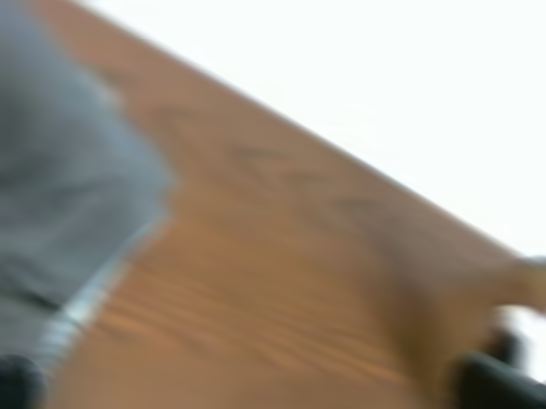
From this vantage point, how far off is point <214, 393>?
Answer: 0.434 meters
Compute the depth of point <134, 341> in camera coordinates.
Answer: 0.397 meters
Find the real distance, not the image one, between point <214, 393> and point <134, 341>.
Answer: 0.101 meters
